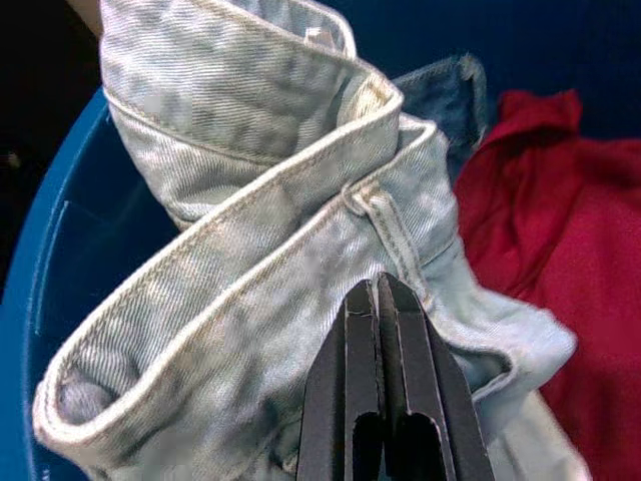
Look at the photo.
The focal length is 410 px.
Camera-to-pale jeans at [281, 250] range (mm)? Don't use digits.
one hundred eight millimetres

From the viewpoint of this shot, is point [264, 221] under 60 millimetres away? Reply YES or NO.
NO

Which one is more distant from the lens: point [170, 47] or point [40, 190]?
point [40, 190]

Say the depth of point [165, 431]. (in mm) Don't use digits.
eighty-nine millimetres

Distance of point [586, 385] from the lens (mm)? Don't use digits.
one hundred seventy-six millimetres

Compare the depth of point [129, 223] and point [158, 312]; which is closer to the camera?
point [158, 312]

